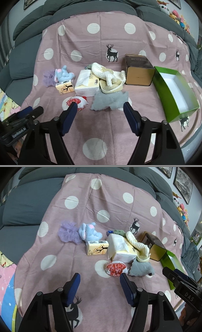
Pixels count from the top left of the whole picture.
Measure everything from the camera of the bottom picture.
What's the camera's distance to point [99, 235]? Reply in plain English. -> 0.323 metres, roughly.
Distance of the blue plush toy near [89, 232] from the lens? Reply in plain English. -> Depth: 0.281 metres.
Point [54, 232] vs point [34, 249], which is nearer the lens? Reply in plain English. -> Point [34, 249].
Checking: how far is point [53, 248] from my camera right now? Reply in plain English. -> It's roughly 0.266 metres from the lens.
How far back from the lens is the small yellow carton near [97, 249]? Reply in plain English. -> That's 0.278 metres.
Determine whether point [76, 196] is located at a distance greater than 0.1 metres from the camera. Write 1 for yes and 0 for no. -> 1
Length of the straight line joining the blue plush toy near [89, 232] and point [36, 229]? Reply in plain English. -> I'd say 0.311 metres.
